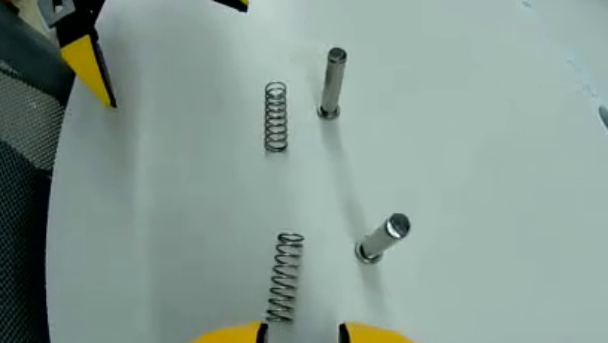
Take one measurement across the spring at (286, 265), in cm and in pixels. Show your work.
True size: about 5.2 cm
Edges: (279, 321), (291, 233)
Apparent size = sqrt((291 - 279)^2 + (321 - 233)^2) = 89 px
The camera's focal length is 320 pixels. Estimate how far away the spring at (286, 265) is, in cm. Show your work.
Distance = focal length * true size / apparent size = 320 * 5.2 / 89 = 18.7 cm
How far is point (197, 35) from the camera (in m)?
0.259
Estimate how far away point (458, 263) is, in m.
0.181
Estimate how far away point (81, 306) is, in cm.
15.7
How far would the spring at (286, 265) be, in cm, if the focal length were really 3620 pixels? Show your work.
Distance = focal length * true size / apparent size = 3620 * 5.2 / 89 = 211.5 cm
